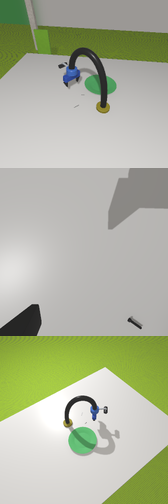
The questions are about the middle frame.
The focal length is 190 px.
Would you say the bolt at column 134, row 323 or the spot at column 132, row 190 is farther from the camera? the bolt at column 134, row 323
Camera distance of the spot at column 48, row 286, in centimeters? 21 cm
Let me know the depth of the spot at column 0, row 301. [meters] 0.23 m
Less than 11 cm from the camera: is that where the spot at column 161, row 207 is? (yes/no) no
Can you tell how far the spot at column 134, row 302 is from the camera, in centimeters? 21 cm
